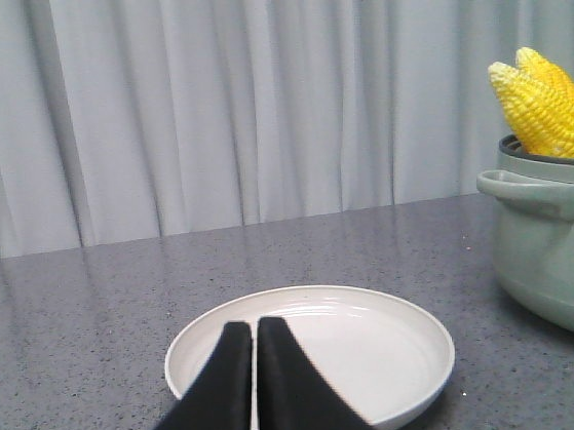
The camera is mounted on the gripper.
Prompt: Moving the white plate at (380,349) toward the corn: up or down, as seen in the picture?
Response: up

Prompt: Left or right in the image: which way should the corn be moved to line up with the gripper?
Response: left

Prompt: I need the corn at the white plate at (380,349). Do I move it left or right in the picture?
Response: left

